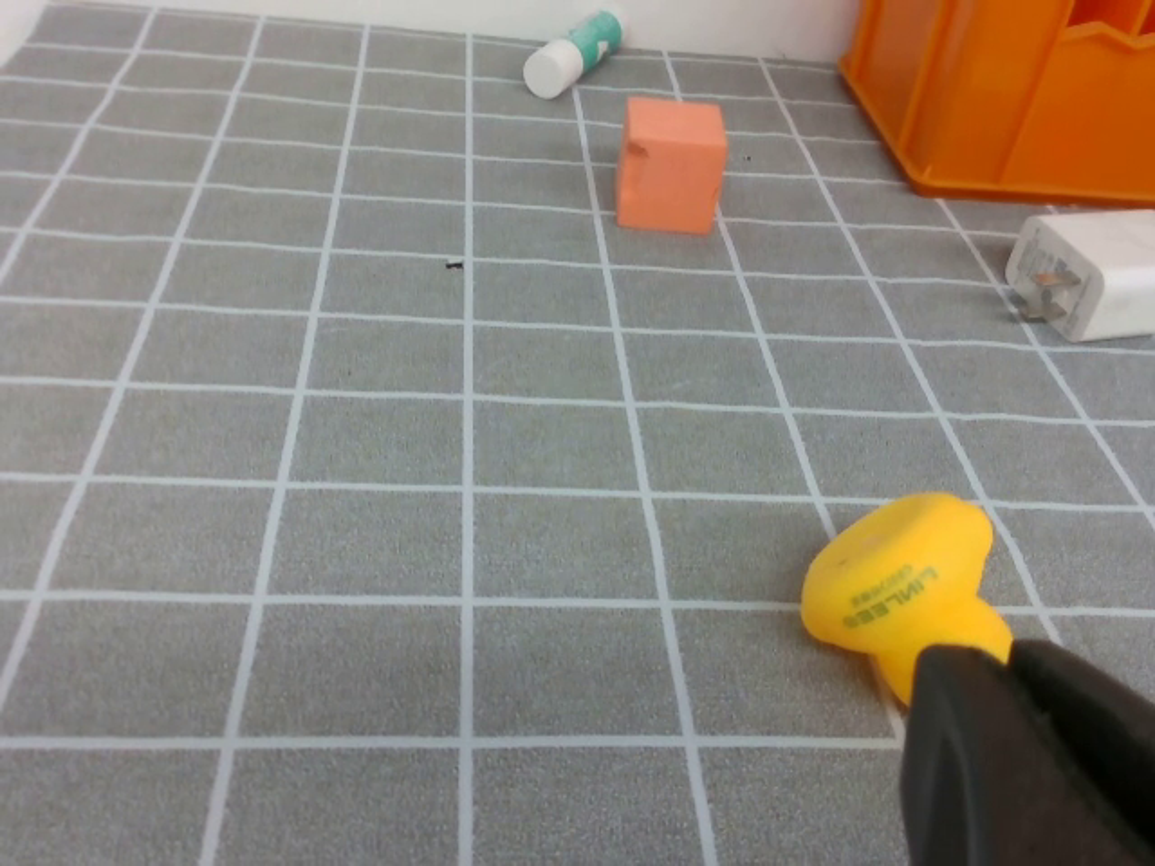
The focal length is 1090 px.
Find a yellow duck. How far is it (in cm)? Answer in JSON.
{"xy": [897, 574], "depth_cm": 23.2}
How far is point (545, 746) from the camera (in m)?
0.23
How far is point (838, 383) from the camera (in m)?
0.35
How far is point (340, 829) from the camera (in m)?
0.21
